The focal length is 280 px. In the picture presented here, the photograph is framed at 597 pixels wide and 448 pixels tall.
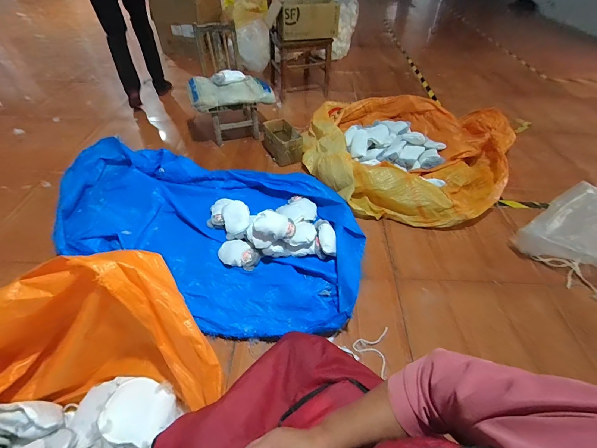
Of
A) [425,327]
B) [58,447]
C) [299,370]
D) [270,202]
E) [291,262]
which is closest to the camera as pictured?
[299,370]

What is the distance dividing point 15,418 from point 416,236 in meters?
1.408

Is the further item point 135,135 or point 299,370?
point 135,135

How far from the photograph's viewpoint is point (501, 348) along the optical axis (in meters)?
0.941

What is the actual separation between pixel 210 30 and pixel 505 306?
1.869 m

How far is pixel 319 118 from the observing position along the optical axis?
163.4cm

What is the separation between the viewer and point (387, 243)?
1.263 m

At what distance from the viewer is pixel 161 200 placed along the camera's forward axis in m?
1.332

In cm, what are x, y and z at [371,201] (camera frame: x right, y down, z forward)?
(35.8, -10.9, 138.2)

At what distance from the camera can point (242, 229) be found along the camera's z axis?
119.5 centimetres

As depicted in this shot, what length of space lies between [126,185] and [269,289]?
939 mm

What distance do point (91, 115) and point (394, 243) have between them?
2114mm

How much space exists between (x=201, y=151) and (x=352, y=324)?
1.292 meters

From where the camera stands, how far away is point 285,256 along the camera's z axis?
116.7cm

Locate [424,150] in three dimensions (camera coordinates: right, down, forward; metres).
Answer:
(0.667, -0.387, 1.488)

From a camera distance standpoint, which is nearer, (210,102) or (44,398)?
(44,398)

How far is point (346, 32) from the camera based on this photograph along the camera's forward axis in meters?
2.278

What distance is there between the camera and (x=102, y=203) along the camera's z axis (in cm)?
137.6

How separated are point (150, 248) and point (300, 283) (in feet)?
2.180

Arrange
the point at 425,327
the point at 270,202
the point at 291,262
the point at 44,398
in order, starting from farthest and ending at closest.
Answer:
1. the point at 270,202
2. the point at 291,262
3. the point at 425,327
4. the point at 44,398

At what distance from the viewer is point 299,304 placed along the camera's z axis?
1.029 m

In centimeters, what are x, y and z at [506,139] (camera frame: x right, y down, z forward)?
(112.3, -45.7, 152.4)

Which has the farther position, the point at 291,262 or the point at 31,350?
the point at 291,262
